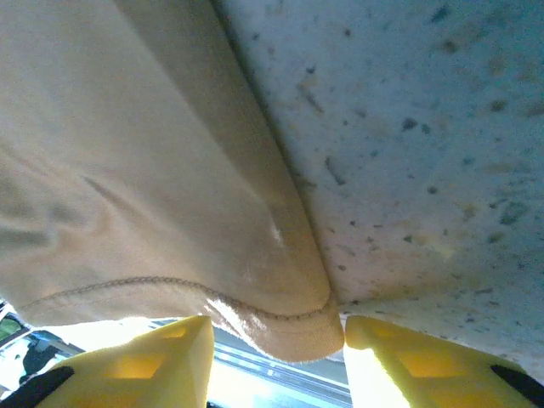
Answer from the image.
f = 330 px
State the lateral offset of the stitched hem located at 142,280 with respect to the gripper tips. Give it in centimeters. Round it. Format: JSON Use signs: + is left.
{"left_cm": 4}
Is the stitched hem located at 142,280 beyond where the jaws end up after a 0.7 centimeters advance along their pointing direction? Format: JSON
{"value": true}
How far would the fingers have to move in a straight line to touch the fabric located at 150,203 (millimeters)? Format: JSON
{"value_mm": 49}
